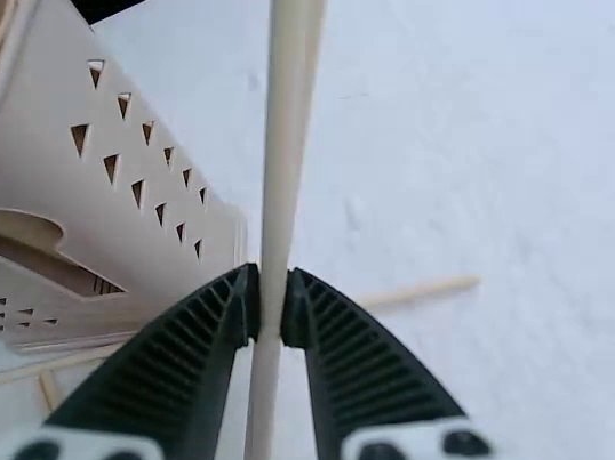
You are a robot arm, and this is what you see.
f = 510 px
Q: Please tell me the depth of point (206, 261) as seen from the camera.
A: I'd say 0.230 meters.
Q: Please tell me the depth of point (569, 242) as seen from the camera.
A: I'd say 0.235 meters.
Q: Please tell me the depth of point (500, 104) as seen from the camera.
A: I'd say 0.280 meters.
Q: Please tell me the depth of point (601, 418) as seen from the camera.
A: I'd say 0.200 meters.
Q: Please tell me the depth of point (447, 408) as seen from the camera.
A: I'd say 0.087 meters.
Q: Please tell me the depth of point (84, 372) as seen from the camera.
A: I'd say 0.270 meters.
